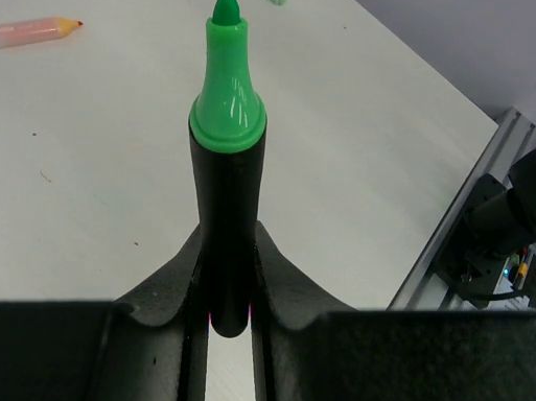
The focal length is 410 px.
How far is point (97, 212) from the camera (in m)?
0.352
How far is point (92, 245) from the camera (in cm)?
33.6
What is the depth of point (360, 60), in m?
0.599
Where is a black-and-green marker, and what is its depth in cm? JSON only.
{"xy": [228, 115], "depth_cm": 7.8}
